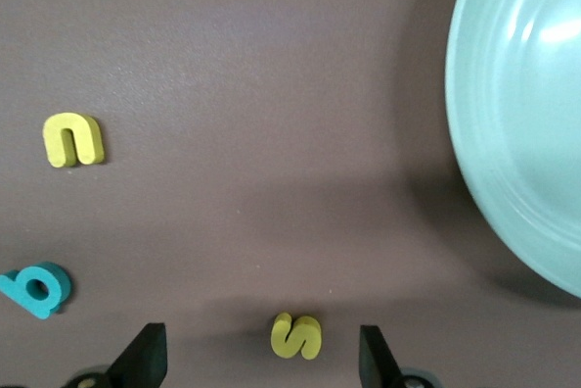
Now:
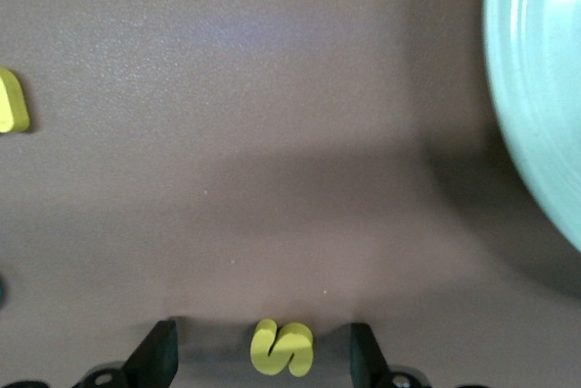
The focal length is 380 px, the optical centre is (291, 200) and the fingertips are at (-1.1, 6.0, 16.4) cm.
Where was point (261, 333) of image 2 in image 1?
[280, 323]
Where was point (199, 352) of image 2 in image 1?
[228, 339]
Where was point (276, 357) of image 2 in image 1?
[291, 343]
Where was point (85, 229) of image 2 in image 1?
[142, 239]
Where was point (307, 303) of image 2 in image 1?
[316, 300]
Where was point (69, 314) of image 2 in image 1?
[125, 307]
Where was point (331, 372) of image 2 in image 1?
[335, 356]
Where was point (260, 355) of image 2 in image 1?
[278, 341]
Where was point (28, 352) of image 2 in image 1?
[89, 338]
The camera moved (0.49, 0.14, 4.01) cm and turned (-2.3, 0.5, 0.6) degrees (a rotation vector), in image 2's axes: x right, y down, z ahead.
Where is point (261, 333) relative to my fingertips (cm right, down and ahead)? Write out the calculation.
Match in image 1: (280, 323)
Lens distortion: small
Without the rotation = (280, 323) rotated by (2.3, -0.5, -0.6) degrees = (278, 307)
Parallax in y = 307 - 333 = -26 px
Pixels from centre = 307 - 200 = 107 px
Depth = (focal length * move down - pixels from centre * move ahead) / parallax = (380 * 0.14 - 107 * 4.01) / (-26) = (53.2 - 429.07) / (-26) = -375.87 / (-26) = 14.5 cm
Right of the camera = (x - centre x) * depth / focal length = (261 - 291) * 14.5 / 380 = -1.1 cm
Down from the camera = (y - centre y) * depth / focal length = (333 - 200) * 14.5 / 380 = 5.1 cm
Offset = (right, down, depth) - fingertips = (-1.1, 5.1, 14.5) - (-1.1, 6.0, 16.4) = (0.0, -0.9, -1.9) cm
Between the fingers? maybe
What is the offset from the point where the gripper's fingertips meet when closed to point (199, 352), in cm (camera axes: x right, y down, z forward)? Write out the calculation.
Match in image 1: (228, 339)
Lens distortion: small
Without the rotation = (228, 339) rotated by (2.3, -0.5, -0.6) degrees = (227, 323)
Parallax in y = 323 - 352 = -29 px
Pixels from centre = 323 - 200 = 123 px
Depth = (focal length * move down - pixels from centre * move ahead) / parallax = (380 * 0.14 - 123 * 4.01) / (-29) = (53.2 - 493.23) / (-29) = -440.03 / (-29) = 15.2 cm
Right of the camera = (x - centre x) * depth / focal length = (199 - 291) * 15.2 / 380 = -3.7 cm
Down from the camera = (y - centre y) * depth / focal length = (352 - 200) * 15.2 / 380 = 6.1 cm
Offset = (right, down, depth) - fingertips = (-3.7, 6.1, 15.2) - (-1.1, 6.0, 16.4) = (-2.6, 0.1, -1.2) cm
Between the fingers? maybe
